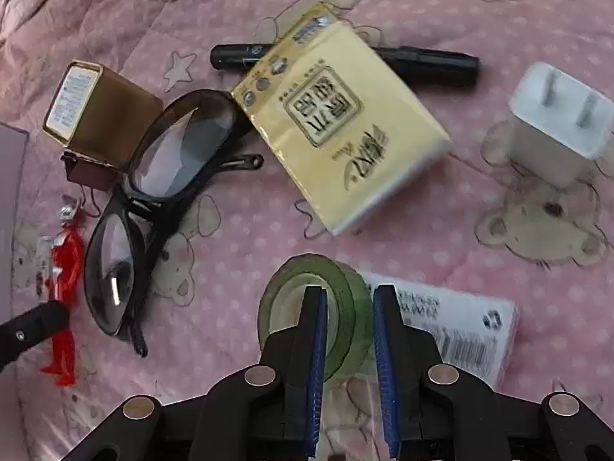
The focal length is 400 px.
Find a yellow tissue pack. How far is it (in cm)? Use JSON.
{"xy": [343, 129], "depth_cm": 13.6}
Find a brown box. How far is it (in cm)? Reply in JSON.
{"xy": [105, 116], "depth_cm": 17.7}
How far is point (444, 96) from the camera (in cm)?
15.5
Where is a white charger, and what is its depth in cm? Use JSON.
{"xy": [562, 129], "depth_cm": 10.1}
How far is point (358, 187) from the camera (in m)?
0.135
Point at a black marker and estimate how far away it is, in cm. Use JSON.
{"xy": [433, 62], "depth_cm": 14.9}
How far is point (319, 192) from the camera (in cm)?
14.0
